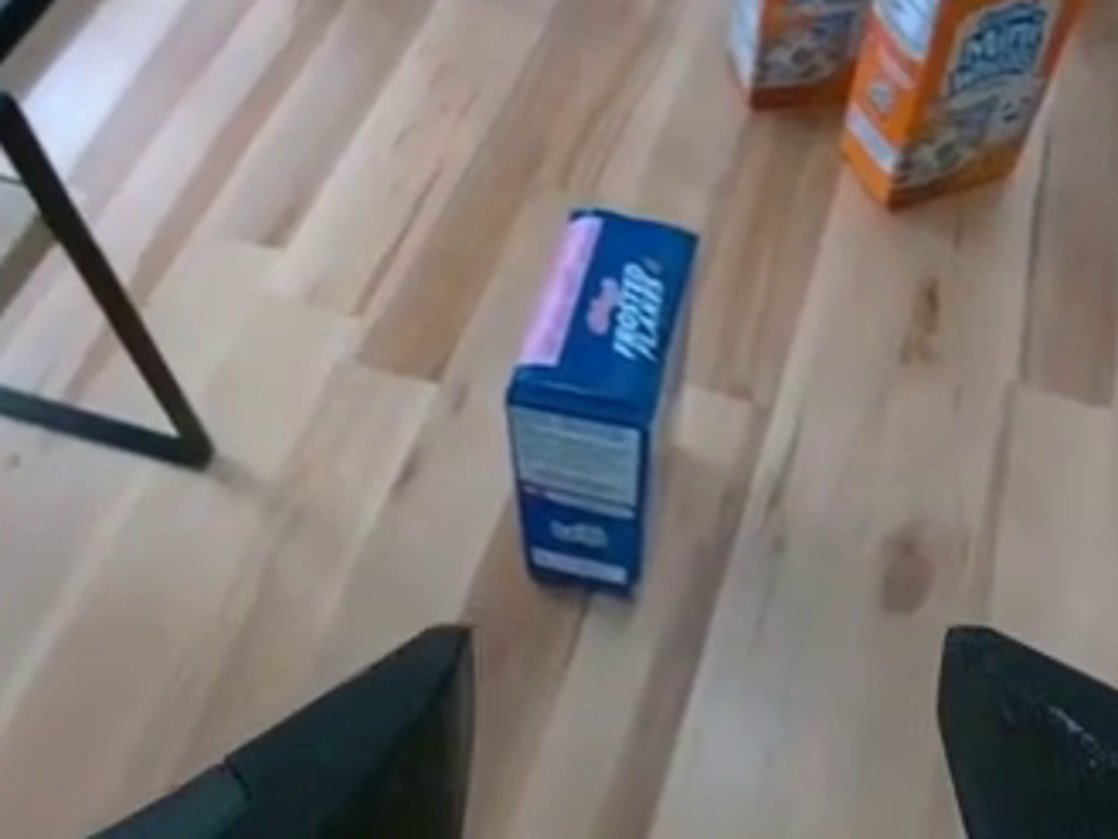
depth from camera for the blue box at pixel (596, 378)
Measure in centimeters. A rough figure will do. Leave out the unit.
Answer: 30
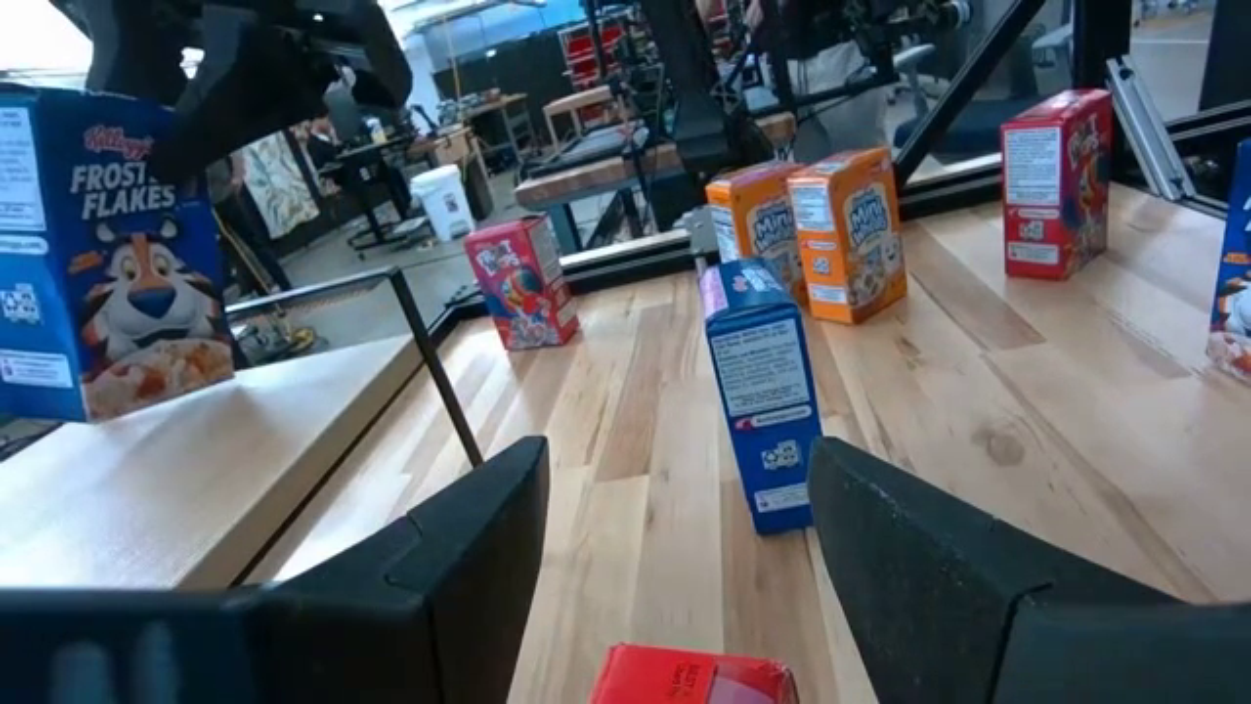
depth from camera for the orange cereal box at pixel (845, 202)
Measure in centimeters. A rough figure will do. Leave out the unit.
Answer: 47
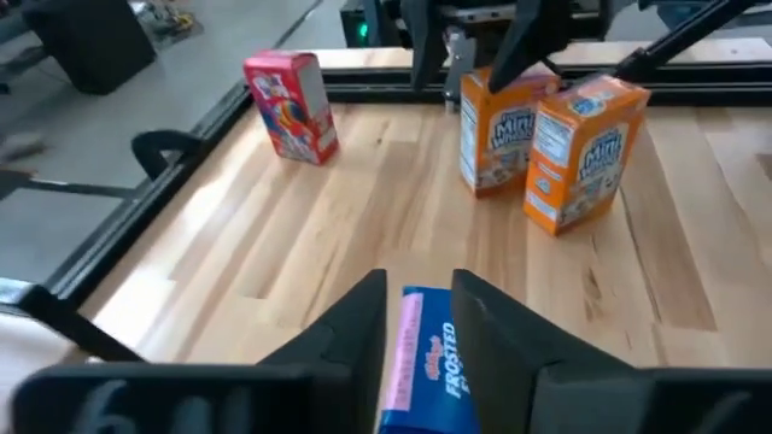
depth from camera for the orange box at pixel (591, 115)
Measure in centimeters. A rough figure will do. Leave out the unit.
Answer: 28
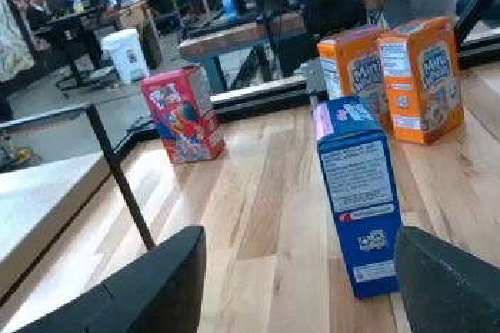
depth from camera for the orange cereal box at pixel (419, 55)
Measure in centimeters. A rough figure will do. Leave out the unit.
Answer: 47
